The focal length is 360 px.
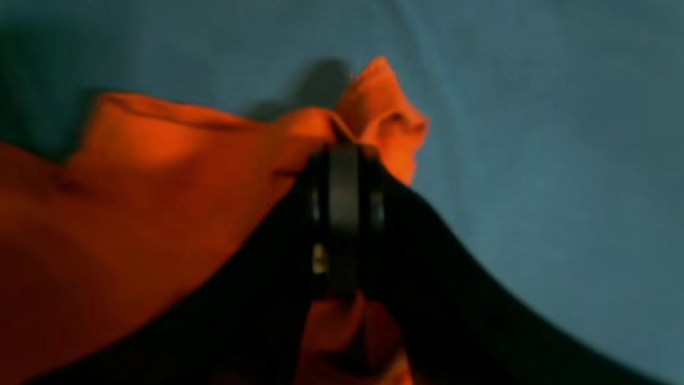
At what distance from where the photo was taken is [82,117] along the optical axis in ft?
0.47

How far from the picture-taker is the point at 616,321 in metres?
0.13

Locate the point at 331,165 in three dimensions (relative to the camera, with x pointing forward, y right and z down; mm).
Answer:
(95, -3, -7)

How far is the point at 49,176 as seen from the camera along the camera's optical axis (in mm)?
136

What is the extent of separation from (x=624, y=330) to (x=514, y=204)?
0.06 metres

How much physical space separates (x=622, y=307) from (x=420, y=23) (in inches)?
5.03

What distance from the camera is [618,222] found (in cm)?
12.6

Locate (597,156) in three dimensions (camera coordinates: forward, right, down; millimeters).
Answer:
(125, 91, -13)

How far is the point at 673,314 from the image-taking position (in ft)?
0.42

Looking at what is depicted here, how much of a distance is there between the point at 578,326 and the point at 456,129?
0.09 meters

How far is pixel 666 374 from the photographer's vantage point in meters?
0.13

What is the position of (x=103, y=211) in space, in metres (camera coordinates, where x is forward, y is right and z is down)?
(0.131, -0.085, 0.007)

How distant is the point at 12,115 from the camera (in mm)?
149

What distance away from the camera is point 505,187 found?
0.13 meters

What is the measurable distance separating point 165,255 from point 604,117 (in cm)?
16.2

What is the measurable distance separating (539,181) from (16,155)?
199 millimetres

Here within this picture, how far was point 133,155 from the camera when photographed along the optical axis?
0.13 meters

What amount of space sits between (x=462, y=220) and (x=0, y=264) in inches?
6.71
